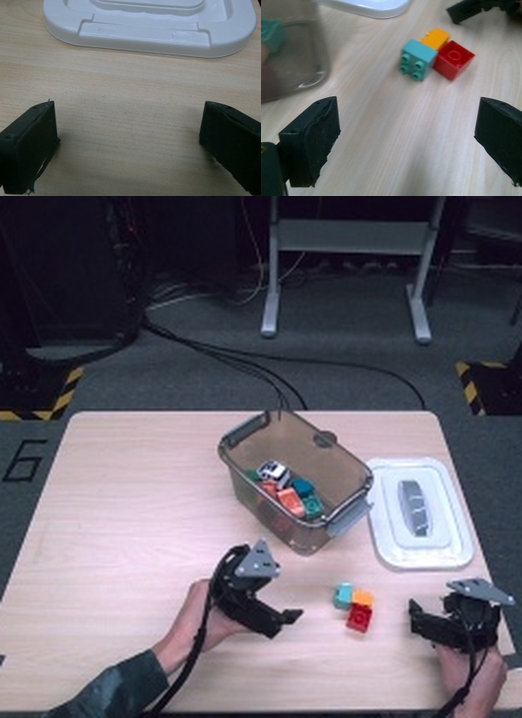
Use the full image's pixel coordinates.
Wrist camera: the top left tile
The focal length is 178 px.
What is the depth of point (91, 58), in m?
0.13
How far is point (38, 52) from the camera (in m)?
0.13
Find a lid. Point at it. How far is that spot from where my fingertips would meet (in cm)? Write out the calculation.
Where the fingertips would meet: at (126, 108), depth ≈ 11.2 cm
Lid: at (152, 25), depth ≈ 13.9 cm
Ahead = object depth - fingertip depth = 13.9 - 11.2 = 2.7 cm
Right of the fingertips ≈ 2.2 cm
Down from the fingertips ≈ -6.4 cm
Straight-line distance = sqrt(ahead^2 + right^2 + down^2) = sqrt(2.7^2 + 2.2^2 + (-6.4)^2) = 7.3 cm
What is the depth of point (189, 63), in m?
0.13
